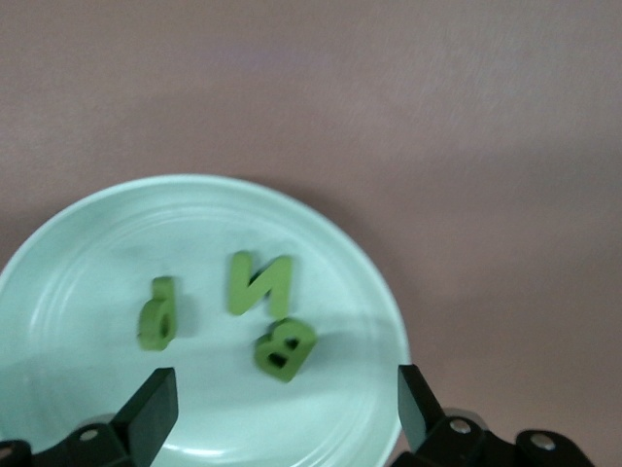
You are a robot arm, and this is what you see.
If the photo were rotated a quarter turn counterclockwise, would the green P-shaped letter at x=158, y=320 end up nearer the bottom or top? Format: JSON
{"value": "bottom"}
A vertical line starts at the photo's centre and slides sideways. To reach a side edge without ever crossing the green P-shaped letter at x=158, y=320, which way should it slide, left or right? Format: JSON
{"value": "right"}
